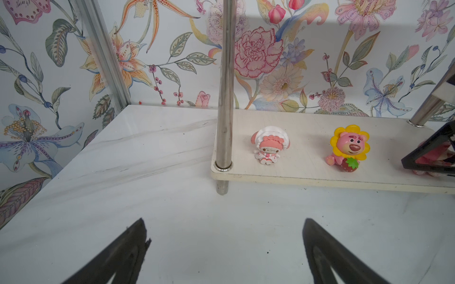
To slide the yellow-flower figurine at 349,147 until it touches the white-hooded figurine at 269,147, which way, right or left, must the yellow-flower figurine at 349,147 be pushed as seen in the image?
left

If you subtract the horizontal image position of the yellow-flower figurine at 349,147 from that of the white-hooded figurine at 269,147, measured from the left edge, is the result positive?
no

